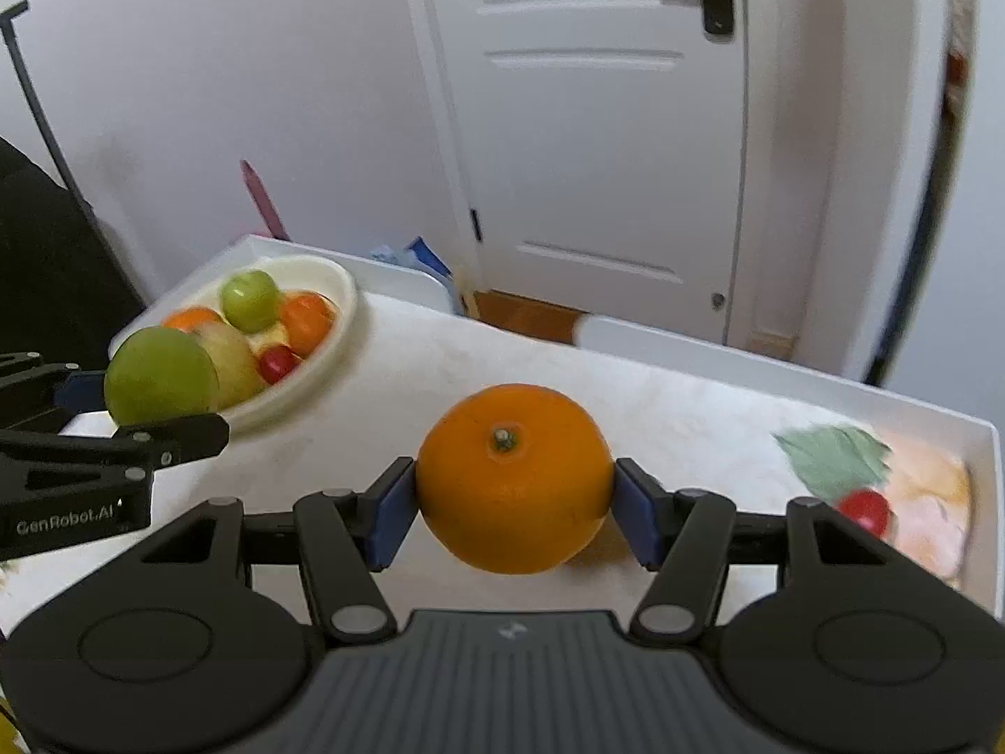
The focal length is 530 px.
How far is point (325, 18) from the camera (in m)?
0.948
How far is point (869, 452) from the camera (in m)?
0.237
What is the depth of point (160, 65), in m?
0.680
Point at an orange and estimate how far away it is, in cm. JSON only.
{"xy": [511, 478], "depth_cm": 11.9}
